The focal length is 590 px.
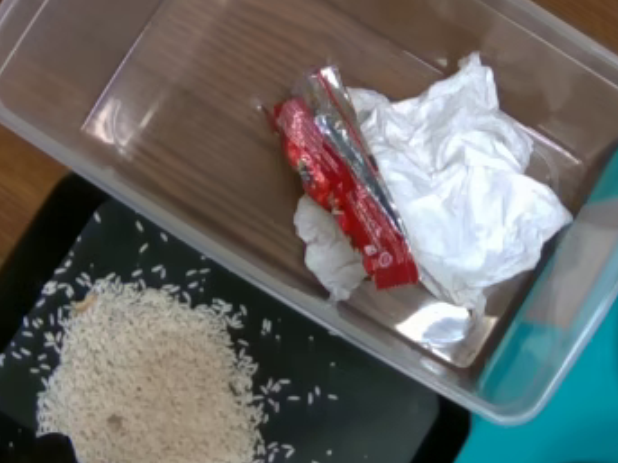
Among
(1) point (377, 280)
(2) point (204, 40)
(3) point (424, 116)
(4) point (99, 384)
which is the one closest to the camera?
(1) point (377, 280)

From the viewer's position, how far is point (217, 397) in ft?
1.18

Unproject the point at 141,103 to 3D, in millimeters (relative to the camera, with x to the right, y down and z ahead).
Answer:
(-105, -81, 387)

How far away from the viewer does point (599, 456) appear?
34.7 cm

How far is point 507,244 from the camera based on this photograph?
339 mm

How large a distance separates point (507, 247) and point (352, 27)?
17.5cm

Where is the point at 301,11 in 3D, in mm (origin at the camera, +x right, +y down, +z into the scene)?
(-4, -143, 392)

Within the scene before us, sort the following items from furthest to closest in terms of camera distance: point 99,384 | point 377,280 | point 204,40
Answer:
point 204,40, point 99,384, point 377,280

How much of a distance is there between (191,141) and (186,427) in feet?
0.58

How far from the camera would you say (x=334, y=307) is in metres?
0.36

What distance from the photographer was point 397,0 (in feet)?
1.13

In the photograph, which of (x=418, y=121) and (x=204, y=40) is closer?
(x=418, y=121)

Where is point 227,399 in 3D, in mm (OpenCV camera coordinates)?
(-49, 103, 360)

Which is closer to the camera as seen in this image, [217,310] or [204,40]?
[217,310]

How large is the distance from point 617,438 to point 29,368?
0.37 metres

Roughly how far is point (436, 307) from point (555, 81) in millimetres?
148

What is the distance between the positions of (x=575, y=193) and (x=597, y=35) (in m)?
0.11

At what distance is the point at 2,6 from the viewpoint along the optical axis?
0.953 ft

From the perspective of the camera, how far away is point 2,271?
33.6 cm

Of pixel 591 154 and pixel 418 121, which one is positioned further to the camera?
pixel 591 154

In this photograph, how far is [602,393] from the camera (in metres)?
0.35

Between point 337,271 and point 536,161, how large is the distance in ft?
0.49

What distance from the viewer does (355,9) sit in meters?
0.38
